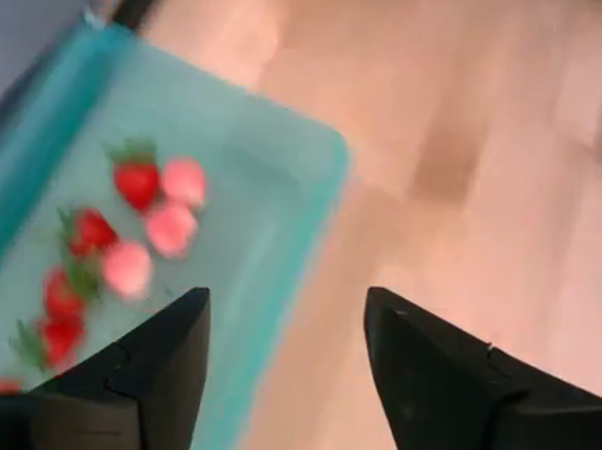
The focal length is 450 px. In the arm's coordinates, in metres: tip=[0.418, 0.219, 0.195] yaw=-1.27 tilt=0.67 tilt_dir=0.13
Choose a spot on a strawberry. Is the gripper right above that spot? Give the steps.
Strawberry: pixel (135, 170)
Spot straight below the gripper: (225, 349)
Gap right in the image ≈ -0.063 m
Gap up in the image ≈ 0.112 m
Image right, in the arm's axes = (cos(yaw), sin(yaw)) = (cos(-1.27), sin(-1.27)) = (0.296, -0.955)
Image up, in the arm's axes = (-sin(yaw), cos(yaw)) = (0.955, 0.296)
Move = gap right × image right + gap up × image up = -0.063 × (0.296, -0.955) + 0.112 × (0.955, 0.296) = (0.088, 0.093) m
Goal = tip + move = (0.418, 0.219) + (0.088, 0.093) = (0.506, 0.312) m
Distance to move = √(0.088² + 0.093²) = 0.128 m
Lined up (within 0.02 m)? 0.128 ≥ 0.02, so no
